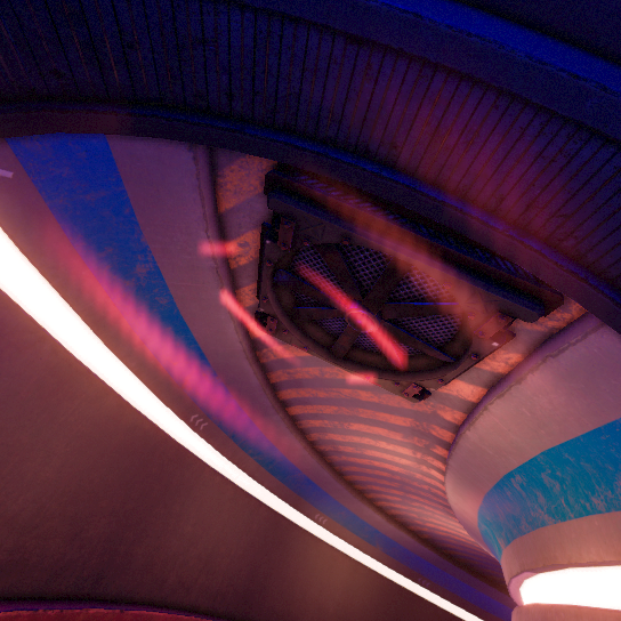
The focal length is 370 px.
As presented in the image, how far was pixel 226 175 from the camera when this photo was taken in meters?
8.01

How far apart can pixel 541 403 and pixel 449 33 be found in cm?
751

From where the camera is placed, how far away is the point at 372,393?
1438 centimetres

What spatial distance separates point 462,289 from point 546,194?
196 cm

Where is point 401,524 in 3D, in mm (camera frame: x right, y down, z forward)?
(7512, 17827, 29973)

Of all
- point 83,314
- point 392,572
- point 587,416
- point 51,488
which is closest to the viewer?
point 587,416

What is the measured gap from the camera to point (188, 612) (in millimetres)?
18376

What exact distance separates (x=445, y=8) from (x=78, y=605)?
1905 cm

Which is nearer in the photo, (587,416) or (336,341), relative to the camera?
(587,416)

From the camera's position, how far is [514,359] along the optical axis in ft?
28.9

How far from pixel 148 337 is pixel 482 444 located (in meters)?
11.1

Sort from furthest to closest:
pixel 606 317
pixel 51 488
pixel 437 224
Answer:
pixel 51 488, pixel 437 224, pixel 606 317

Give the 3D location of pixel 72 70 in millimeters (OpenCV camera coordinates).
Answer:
(-3606, -3625, 5554)

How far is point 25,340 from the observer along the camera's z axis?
340 inches

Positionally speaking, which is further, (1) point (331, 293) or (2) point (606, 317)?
(1) point (331, 293)

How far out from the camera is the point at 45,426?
1002cm

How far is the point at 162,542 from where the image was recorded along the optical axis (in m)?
16.5

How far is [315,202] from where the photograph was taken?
6.97 metres

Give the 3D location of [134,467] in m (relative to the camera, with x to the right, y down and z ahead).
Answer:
(-7.03, 6.26, 14.12)

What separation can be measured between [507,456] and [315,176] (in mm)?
9333

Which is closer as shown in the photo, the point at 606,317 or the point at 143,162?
the point at 606,317

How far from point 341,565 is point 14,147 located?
3366 centimetres

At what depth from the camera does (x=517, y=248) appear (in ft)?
19.8
